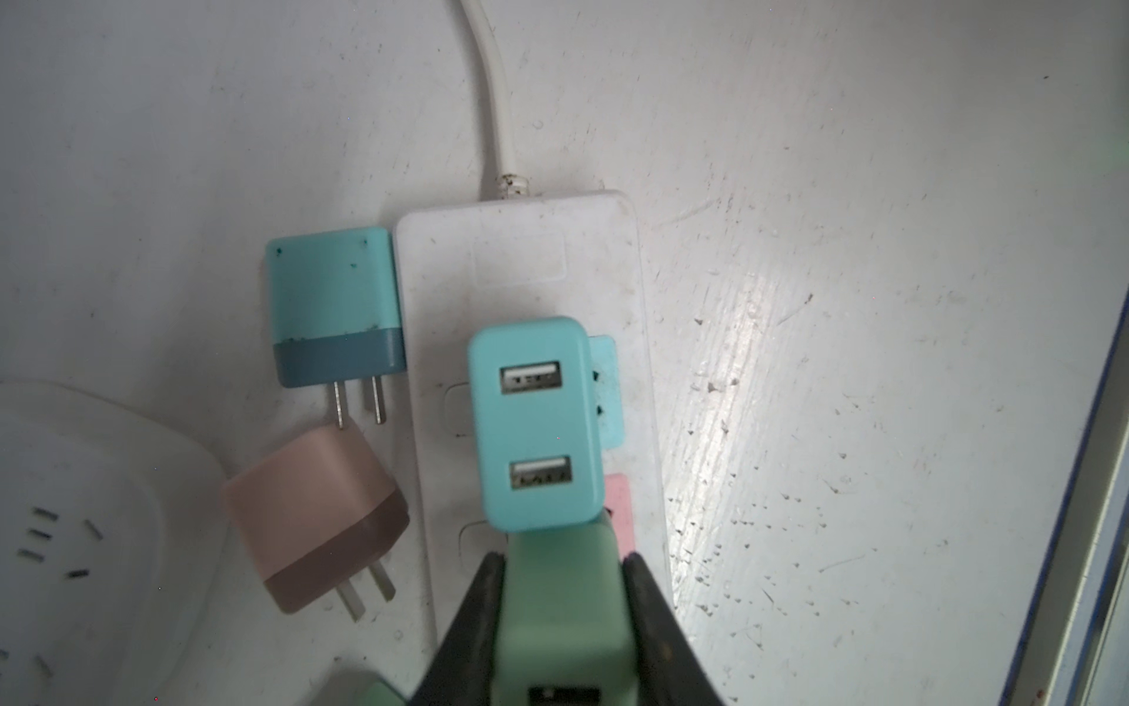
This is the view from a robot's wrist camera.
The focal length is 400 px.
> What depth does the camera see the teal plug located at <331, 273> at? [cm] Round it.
Maybe 13 centimetres.
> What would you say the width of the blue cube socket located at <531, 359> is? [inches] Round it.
Around 1 inch across.
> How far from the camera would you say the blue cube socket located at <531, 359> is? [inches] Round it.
I'd estimate 3 inches.
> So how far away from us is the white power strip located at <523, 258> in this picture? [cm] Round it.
About 13 centimetres.
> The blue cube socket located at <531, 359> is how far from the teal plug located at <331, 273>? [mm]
roughly 85 millimetres
